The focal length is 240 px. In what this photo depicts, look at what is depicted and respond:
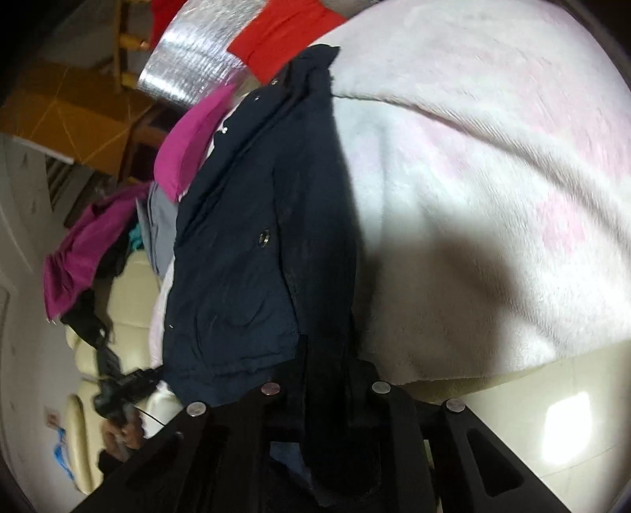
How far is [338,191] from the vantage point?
0.144 m

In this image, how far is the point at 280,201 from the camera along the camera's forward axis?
0.593 ft

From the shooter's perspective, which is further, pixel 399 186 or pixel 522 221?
pixel 399 186

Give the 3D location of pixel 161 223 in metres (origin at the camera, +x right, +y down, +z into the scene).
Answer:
(-0.627, -0.215, 0.790)

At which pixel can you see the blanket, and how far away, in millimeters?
(492,177), 82 millimeters

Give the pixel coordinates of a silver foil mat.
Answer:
[197, 68]

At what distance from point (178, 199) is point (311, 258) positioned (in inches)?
28.19

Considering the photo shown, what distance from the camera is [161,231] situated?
787 millimetres

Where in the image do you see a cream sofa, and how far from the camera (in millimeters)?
(118, 300), 735 millimeters

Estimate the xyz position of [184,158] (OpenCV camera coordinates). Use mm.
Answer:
(-419, -370, 597)

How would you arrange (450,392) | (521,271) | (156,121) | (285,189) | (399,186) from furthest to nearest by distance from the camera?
(156,121)
(285,189)
(399,186)
(450,392)
(521,271)

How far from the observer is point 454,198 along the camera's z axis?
95 mm

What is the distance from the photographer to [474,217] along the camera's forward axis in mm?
87

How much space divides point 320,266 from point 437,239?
6.3cm

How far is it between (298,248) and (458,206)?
0.095 meters

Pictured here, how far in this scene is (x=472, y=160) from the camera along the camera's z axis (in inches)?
3.56

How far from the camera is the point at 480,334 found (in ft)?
0.269

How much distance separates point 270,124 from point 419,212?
0.806 feet

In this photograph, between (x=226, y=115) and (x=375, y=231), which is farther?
(x=226, y=115)

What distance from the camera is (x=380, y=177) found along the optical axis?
0.131 metres
